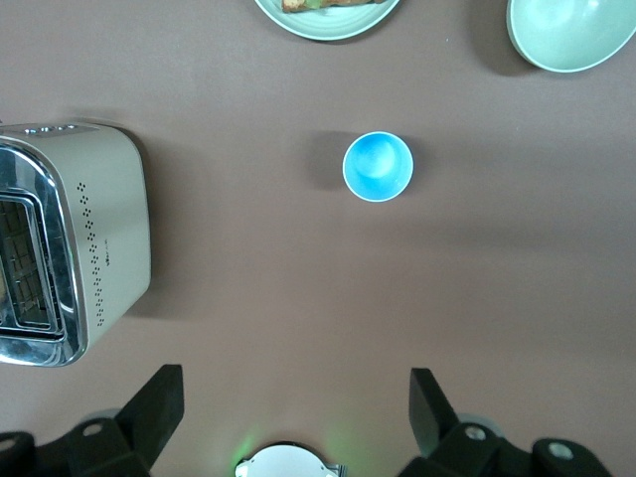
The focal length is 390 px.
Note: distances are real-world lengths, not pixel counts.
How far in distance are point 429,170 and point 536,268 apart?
21.2cm

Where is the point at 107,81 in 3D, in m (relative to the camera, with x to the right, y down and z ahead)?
(-0.269, -0.203, 0.482)

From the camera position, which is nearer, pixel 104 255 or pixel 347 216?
pixel 104 255

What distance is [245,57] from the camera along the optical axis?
465 millimetres

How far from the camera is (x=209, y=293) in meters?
0.584

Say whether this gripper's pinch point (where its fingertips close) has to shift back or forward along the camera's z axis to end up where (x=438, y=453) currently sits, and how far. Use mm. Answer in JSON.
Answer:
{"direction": "back", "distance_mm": 71}

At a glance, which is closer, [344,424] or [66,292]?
[66,292]

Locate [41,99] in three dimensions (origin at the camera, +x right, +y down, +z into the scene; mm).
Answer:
(-362, -185, 494)

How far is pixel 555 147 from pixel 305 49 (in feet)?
1.095

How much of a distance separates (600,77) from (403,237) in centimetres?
29.8

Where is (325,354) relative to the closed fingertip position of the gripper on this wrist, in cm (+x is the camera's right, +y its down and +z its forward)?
(1.7, 11.5, 44.7)

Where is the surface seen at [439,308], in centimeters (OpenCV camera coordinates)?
(17.6, 9.8, 57.2)

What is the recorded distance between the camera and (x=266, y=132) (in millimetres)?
495

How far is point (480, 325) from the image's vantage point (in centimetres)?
57.8

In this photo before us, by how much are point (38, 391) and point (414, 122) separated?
0.765 metres

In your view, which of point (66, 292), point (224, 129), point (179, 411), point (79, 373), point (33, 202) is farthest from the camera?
point (79, 373)

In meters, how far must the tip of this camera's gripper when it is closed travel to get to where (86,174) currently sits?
0.349

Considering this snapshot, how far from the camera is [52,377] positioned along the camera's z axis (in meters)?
0.659

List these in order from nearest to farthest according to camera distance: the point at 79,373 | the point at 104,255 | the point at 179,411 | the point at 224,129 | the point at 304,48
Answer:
the point at 179,411 < the point at 104,255 < the point at 304,48 < the point at 224,129 < the point at 79,373

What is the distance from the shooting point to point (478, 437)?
10.1cm

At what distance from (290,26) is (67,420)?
758 mm

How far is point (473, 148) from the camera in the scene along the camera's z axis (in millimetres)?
489

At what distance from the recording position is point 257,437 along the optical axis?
684 millimetres

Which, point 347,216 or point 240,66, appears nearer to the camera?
point 240,66

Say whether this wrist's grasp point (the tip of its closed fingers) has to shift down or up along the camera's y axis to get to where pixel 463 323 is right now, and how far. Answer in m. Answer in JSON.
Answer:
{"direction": "down", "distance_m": 0.059}

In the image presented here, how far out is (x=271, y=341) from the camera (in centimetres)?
60.9

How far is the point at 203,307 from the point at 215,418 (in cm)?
22.5
